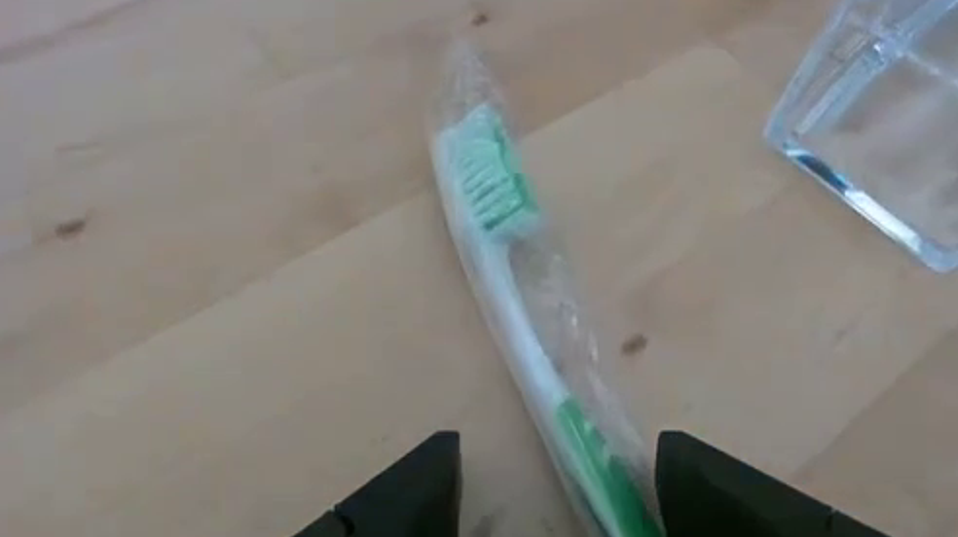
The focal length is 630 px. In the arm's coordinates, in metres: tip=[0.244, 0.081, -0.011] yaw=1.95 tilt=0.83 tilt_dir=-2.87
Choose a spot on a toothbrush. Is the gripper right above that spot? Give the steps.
Toothbrush: at (483, 183)
Spot straight below the gripper: (552, 455)
Error right in the picture ≈ -0.013 m
Error up in the picture ≈ 0.060 m
Picture right, in the arm's axes = (cos(yaw), sin(yaw)) = (cos(1.95), sin(1.95)) = (-0.370, 0.929)
Picture up, in the arm's axes = (-sin(yaw), cos(yaw)) = (-0.929, -0.370)
Move = error right * picture right + error up * picture up = -0.013 * (-0.370, 0.929) + 0.060 * (-0.929, -0.370) = (-0.051, -0.034) m
New position = tip + move = (0.244, 0.081) + (-0.051, -0.034) = (0.193, 0.047) m
Distance to move = sqrt((-0.051)^2 + (-0.034)^2) = 0.061 m
Lined up (within 0.02 m)? 0.061 >= 0.02, so no
